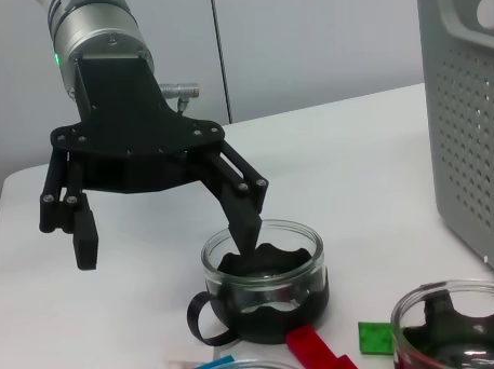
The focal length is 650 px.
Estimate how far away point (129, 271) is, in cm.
51.8
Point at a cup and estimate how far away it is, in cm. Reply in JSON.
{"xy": [277, 294], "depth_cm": 38.1}
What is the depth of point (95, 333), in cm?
44.7
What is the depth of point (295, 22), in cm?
84.5
